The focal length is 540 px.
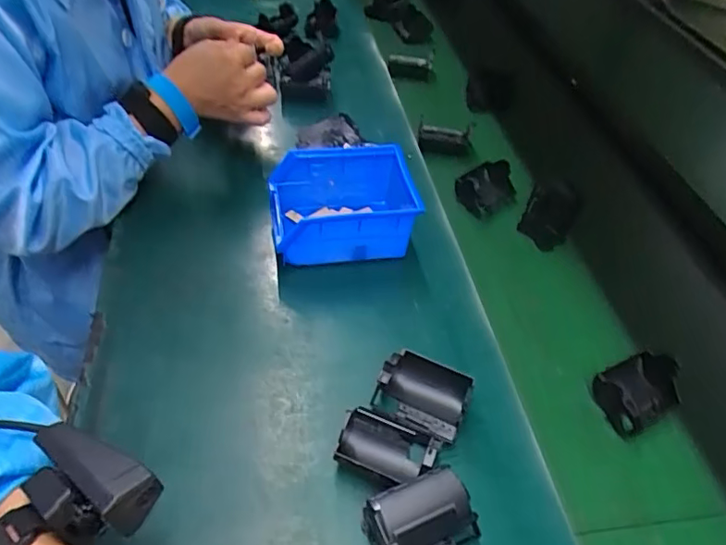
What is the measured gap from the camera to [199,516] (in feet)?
1.217

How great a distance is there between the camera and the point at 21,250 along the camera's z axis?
0.521 m

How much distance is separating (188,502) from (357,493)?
12.0 cm

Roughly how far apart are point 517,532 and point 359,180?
0.370m

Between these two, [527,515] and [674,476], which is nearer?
[527,515]

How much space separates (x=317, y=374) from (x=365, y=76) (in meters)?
0.497

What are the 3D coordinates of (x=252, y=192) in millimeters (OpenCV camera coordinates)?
(-134, -97, 654)

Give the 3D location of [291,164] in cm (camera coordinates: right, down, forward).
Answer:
(-7.5, -11.4, 56.9)

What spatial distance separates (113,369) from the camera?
17.67 inches

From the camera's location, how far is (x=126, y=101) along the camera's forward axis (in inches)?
22.59

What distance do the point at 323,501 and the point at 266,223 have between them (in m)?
0.312

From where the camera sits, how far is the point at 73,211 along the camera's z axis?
1.722 ft

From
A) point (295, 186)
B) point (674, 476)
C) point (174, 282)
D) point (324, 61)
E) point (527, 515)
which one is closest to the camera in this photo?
point (527, 515)

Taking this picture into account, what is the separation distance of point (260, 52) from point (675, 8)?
3.249 ft

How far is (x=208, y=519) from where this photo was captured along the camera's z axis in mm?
370

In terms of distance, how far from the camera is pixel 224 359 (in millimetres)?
460

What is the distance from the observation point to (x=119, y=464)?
0.279 m

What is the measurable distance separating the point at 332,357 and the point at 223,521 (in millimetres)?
157

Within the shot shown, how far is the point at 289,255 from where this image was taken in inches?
20.74

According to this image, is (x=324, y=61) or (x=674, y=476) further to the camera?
(x=324, y=61)

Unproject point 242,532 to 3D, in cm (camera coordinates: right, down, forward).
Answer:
(-8.3, 17.9, 36.6)

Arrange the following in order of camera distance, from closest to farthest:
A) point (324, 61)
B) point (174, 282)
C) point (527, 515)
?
point (527, 515)
point (174, 282)
point (324, 61)

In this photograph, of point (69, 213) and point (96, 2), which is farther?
point (96, 2)
